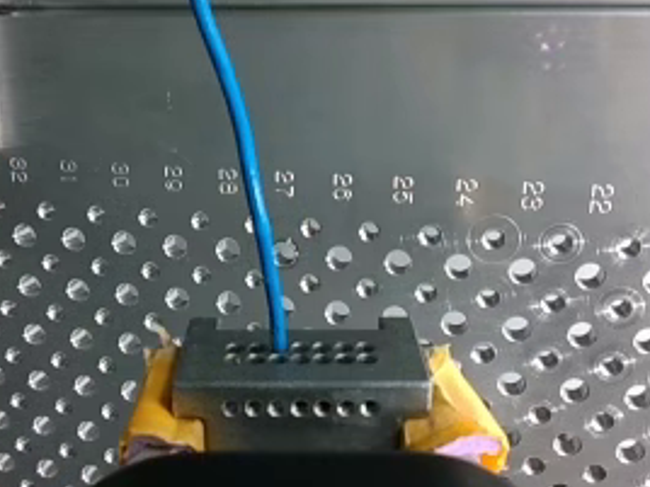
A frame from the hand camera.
(1) From the camera's point of view, is the spot at column 396, row 192 more than 0.5 meters away? Return a boolean.
Solution: False
(2) Hey, which is nearer the camera, the spot at column 61, row 449 or the spot at column 365, row 325? Answer in a sentence.
Solution: Of the spot at column 61, row 449 and the spot at column 365, row 325, the camera is closer to the spot at column 365, row 325.
(3) The spot at column 403, row 52 to the spot at column 78, row 267, how far? Round it. Answer in a sentence.
Solution: The direct distance between the spot at column 403, row 52 and the spot at column 78, row 267 works out to 0.14 meters.
